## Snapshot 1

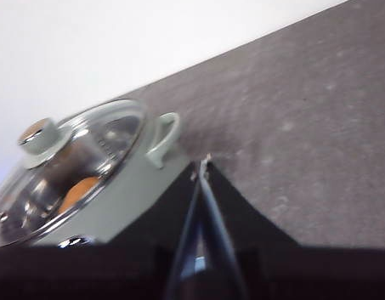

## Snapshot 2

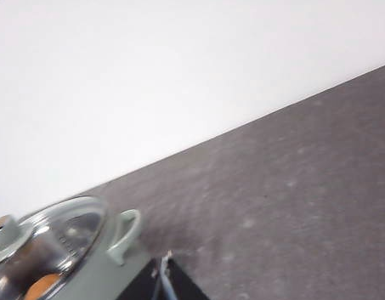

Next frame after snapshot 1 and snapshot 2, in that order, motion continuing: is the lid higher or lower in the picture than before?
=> Lower
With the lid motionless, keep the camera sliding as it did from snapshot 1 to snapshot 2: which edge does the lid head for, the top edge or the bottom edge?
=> The bottom edge
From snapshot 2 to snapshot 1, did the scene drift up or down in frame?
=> Up
